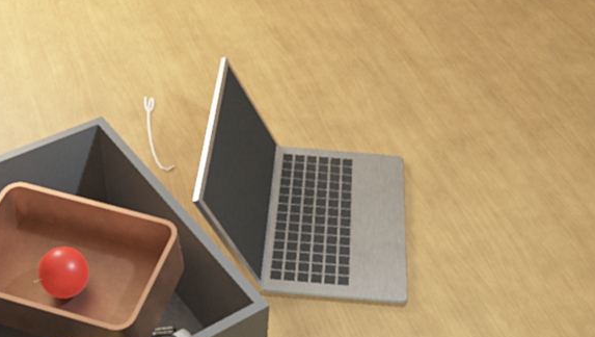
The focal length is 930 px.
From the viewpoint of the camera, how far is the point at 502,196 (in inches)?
57.86

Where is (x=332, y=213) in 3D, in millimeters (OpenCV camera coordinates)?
(53, 68, 1401)

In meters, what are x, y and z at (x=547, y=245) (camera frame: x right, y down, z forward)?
(0.377, 0.116, 1.395)

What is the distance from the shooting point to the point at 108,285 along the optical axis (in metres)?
1.15

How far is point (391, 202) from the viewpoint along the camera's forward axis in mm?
1427

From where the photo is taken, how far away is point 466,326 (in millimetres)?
1275

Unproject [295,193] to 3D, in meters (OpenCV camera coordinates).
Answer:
(-0.003, 0.039, 1.427)

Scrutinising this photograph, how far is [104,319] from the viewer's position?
111.4 centimetres

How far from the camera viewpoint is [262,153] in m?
1.43

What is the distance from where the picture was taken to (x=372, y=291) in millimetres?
1295

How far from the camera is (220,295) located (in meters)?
1.15

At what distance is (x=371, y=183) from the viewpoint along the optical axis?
145.5cm
